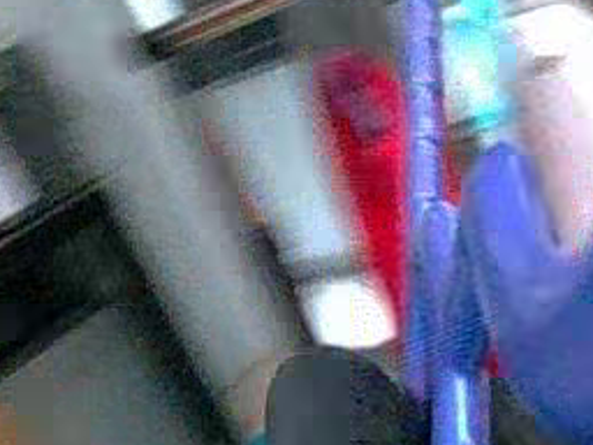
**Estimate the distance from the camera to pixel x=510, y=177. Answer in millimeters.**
66

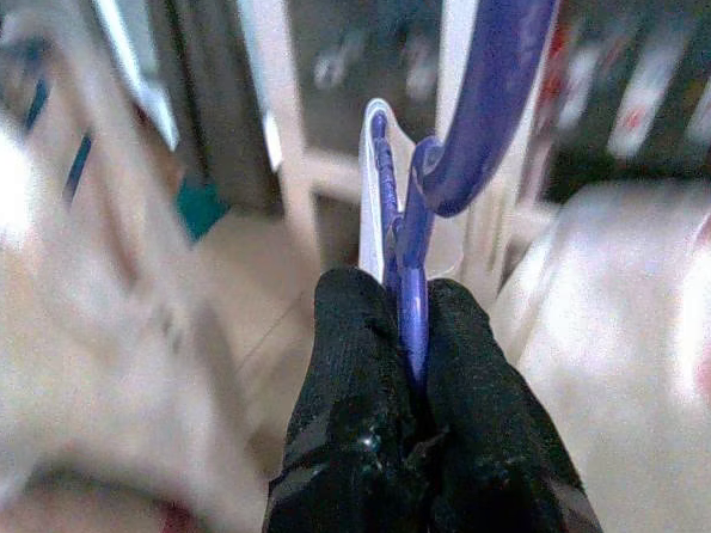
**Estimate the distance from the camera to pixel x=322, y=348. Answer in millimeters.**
70

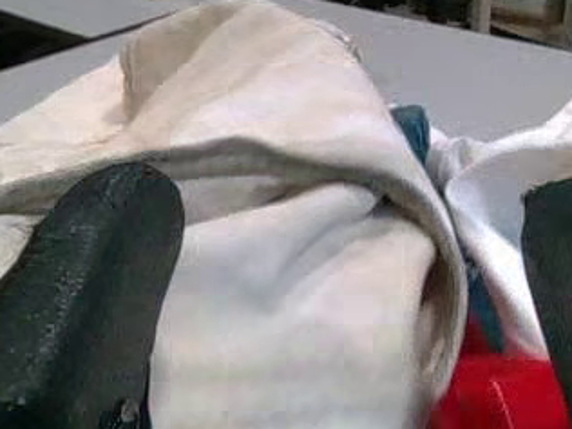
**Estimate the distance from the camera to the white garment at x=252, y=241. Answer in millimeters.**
132

